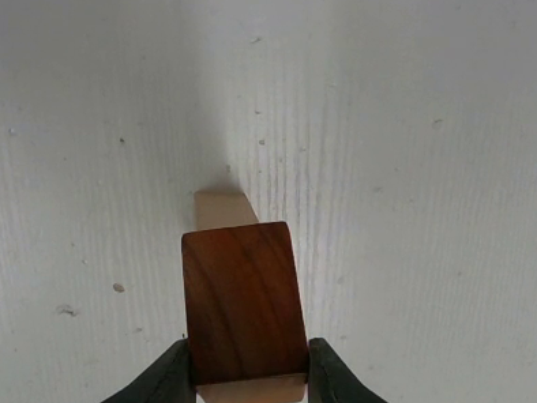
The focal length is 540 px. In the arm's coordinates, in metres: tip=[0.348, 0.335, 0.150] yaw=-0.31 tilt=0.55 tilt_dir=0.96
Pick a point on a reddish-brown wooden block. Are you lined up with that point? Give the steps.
Reddish-brown wooden block: at (247, 331)
Where the gripper would land: (253, 349)
Gap right in the image ~ -0.002 m
Gap up in the image ~ 0.008 m
Image right, in the arm's axes = (cos(yaw), sin(yaw)) = (cos(-0.31), sin(-0.31)) = (0.952, -0.305)
Image up, in the arm's axes = (-sin(yaw), cos(yaw)) = (0.305, 0.952)
Move = gap right * image right + gap up * image up = -0.002 * (0.952, -0.305) + 0.008 * (0.305, 0.952) = (0.001, 0.008) m
New position = tip + move = (0.348, 0.335) + (0.001, 0.008) = (0.349, 0.343) m
Length of the move = sqrt(0.001**2 + 0.008**2) = 0.008 m
Lined up (within 0.02 m)? 0.008 < 0.02, so yes
